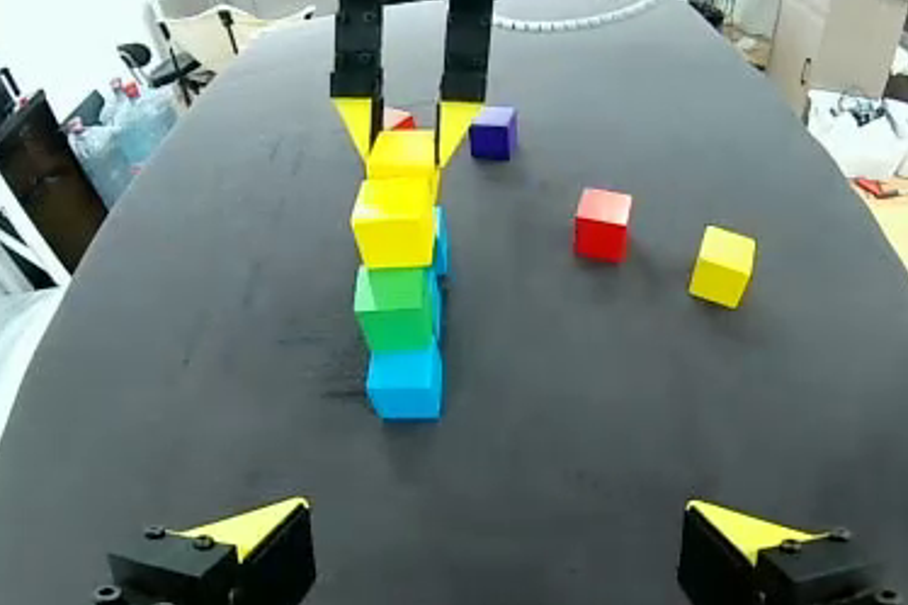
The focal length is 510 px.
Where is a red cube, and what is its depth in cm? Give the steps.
Position in the image: (603, 212)
Edge pixels: (597, 258), (605, 190)
Size in pixels = sqrt((605 - 597)**2 + (258 - 190)**2) = 68 px
Physical size ~ 4.2 cm
Distance from the camera = focal length * physical size / size in pixels = 510 * 4.2 / 68 = 31.5 cm
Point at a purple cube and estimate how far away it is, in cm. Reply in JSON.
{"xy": [496, 127], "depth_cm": 35.6}
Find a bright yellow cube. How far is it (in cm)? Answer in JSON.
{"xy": [404, 151], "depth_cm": 23.4}
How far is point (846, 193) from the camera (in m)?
0.344
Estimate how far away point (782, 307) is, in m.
0.277
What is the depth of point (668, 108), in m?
0.424
